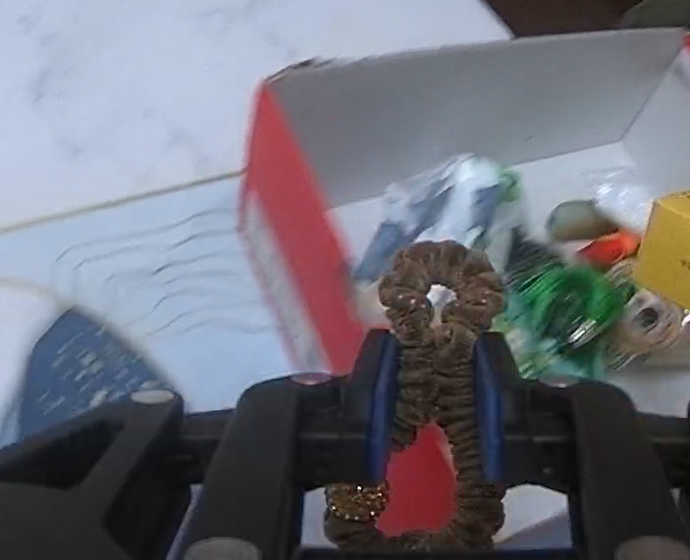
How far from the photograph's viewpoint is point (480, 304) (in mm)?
164

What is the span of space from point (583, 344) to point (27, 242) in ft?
0.954

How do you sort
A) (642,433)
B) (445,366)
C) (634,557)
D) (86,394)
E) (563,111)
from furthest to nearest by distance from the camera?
(563,111), (86,394), (445,366), (642,433), (634,557)

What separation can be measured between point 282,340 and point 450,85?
0.154m

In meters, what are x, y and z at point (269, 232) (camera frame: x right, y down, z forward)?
(-0.035, -0.021, 0.338)

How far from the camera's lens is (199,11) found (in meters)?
0.472

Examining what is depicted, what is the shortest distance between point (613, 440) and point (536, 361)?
0.811ft

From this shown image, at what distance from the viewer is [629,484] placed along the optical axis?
2.91 inches

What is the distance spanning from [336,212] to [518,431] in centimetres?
31.3

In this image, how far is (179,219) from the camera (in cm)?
38.9

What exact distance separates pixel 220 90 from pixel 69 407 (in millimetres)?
218

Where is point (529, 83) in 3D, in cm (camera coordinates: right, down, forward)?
(10.1, -10.7, 38.4)

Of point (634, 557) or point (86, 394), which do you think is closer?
point (634, 557)

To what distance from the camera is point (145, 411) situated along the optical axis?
0.098 meters

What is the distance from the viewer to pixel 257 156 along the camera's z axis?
326mm

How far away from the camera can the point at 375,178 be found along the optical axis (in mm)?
401

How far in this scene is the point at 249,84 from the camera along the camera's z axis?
447 millimetres

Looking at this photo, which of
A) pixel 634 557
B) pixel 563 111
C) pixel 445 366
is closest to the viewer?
pixel 634 557

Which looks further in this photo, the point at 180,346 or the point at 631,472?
the point at 180,346

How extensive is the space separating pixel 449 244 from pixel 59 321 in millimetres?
241

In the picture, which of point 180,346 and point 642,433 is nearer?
point 642,433

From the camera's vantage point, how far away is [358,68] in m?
0.321

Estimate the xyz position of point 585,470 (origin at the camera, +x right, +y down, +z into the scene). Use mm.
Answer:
(27, 22, 79)
